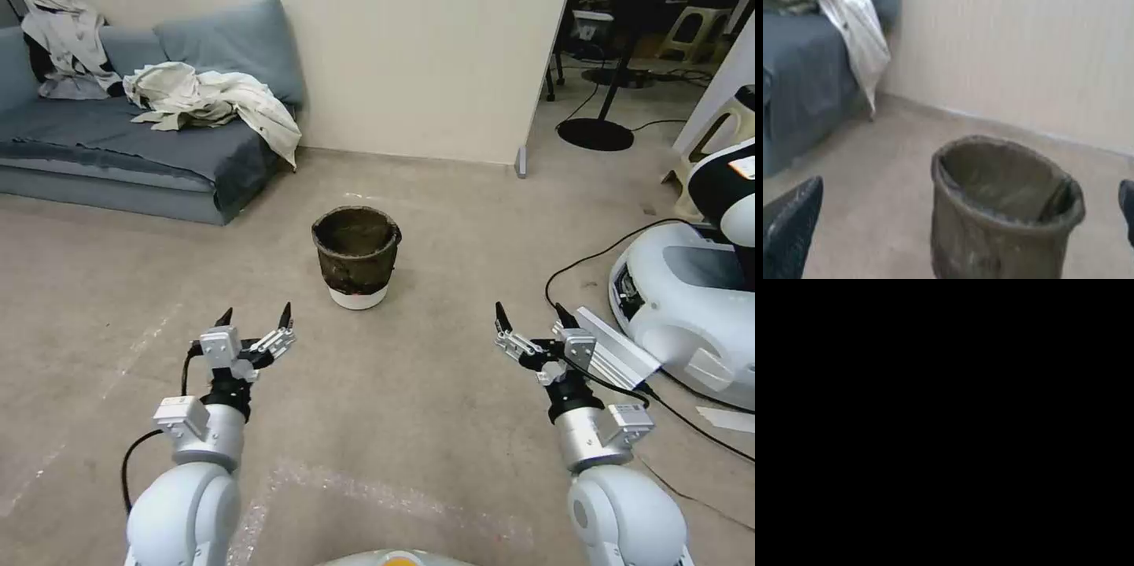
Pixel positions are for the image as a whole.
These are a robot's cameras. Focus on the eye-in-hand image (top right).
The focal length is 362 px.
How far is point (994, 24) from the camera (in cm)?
144.1
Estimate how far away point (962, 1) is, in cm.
143.4
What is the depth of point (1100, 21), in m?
1.371
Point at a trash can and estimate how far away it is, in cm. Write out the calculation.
Pixel: (1002, 249)
Edge pixels: (931, 254), (1064, 255)
Size in pixels = √((1064 − 931)² + (255 − 254)²) = 133 px
Real size ≈ 20.9 cm
Depth = focal length × real size ÷ size in pixels = 362 × 20.9 ÷ 133 = 56.9 cm
